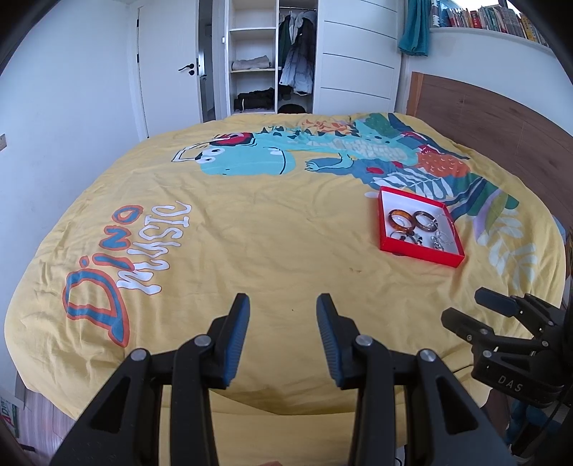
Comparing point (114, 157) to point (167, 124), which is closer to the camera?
point (114, 157)

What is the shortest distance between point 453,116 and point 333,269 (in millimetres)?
1327

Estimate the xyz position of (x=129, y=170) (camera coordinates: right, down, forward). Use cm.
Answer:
(-62.7, -28.7, 69.8)

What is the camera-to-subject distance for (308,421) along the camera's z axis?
0.175 metres

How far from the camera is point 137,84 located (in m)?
1.480

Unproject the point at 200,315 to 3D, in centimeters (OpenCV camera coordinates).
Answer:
(-12.2, 10.9, 29.3)

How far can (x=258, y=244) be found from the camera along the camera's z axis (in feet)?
1.361

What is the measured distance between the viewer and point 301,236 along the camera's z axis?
1.431 feet

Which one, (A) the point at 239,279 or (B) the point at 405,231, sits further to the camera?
(B) the point at 405,231

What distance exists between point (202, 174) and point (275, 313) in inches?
20.00

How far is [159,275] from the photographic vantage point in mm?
338

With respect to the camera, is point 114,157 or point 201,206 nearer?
point 201,206

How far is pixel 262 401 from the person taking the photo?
0.214m

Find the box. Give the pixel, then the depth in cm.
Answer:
[419,247], 37.9 cm

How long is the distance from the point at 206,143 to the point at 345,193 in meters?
0.666

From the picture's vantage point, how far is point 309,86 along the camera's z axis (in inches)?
54.00

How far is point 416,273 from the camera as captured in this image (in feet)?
1.189

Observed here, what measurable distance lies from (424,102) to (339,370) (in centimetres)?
174.2
